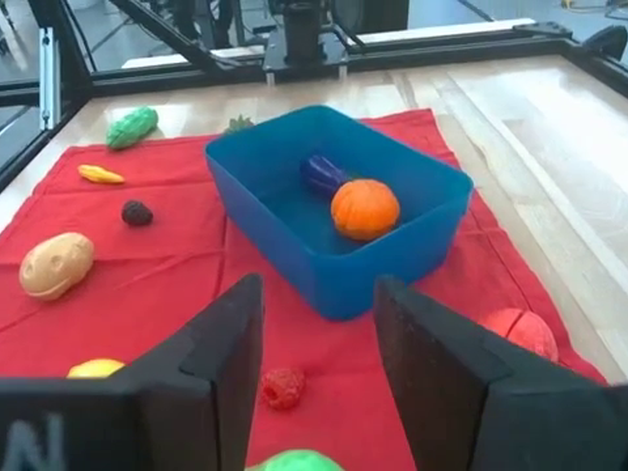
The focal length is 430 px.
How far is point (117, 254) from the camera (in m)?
0.367
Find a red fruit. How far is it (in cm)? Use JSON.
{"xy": [283, 380], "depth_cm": 24.1}
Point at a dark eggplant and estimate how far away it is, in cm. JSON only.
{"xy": [323, 175], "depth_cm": 39.1}
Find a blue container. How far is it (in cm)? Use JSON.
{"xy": [332, 266], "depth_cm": 24.7}
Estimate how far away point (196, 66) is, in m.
0.660
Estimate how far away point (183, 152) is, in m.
0.502
